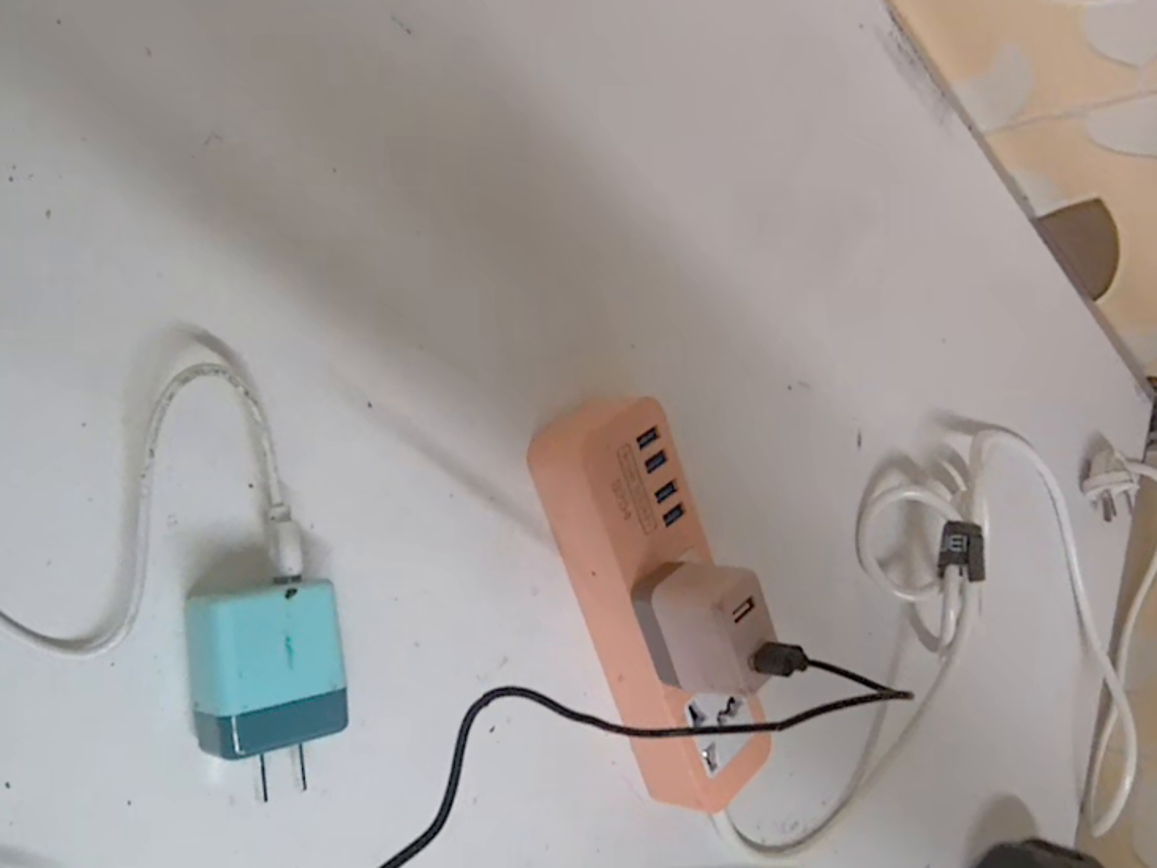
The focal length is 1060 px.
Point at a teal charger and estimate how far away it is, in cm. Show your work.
Position in the image: (269, 664)
Endpoints: (189, 678), (343, 661)
Size in the image = √((343 - 189)² + (678 - 661)²) = 155 px
Real size ≈ 4.4 cm
Depth = focal length × real size / size in the image = 1060 × 4.4 / 155 = 30.1 cm
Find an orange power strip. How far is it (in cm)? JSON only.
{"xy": [606, 467], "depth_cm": 39.3}
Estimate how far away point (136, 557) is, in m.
0.305
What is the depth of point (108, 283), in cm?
30.7
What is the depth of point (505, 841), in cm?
39.2
